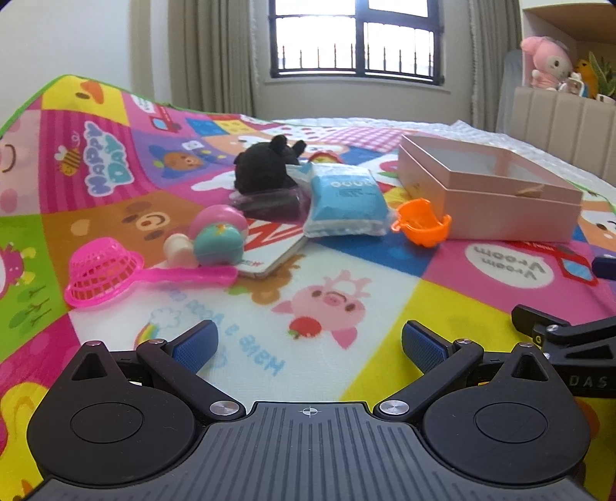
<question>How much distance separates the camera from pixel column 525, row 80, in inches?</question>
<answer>~42.2 in</answer>
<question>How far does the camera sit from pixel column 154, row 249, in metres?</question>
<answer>~0.253 m</answer>
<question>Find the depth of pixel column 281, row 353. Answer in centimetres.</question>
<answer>~14.5 cm</answer>
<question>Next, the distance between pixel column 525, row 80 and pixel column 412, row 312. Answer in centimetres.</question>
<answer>~182.5 cm</answer>
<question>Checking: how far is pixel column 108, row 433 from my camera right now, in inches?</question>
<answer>~1.6 in</answer>
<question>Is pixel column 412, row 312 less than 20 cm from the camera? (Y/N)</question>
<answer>Y</answer>
